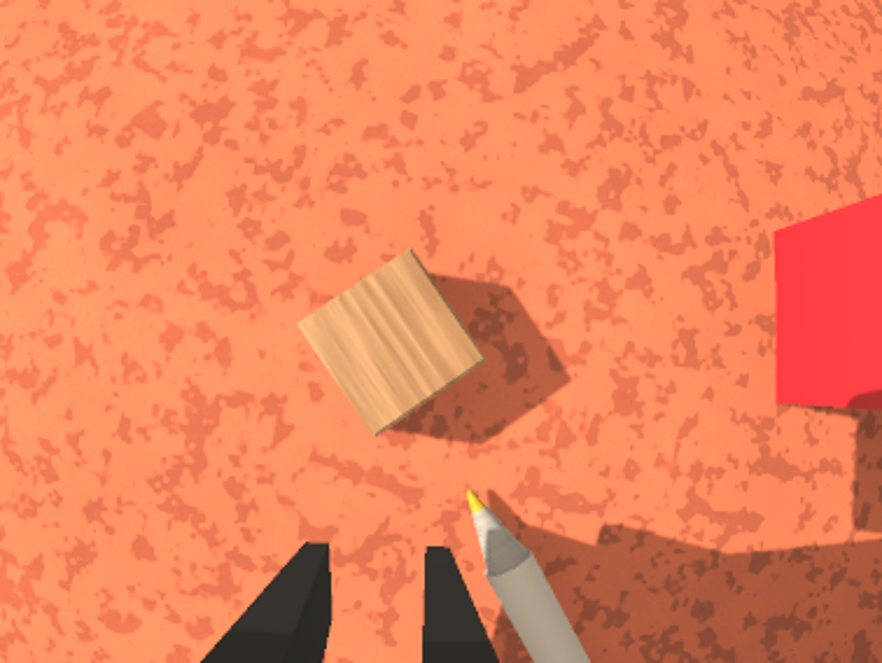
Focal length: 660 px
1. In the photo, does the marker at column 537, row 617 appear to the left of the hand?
nope
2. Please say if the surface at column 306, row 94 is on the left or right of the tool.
left
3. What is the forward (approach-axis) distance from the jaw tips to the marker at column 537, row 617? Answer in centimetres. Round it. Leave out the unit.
4
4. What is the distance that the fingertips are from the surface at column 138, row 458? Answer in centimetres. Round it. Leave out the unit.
9
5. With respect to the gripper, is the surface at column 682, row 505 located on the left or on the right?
right
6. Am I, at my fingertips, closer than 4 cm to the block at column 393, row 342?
nope
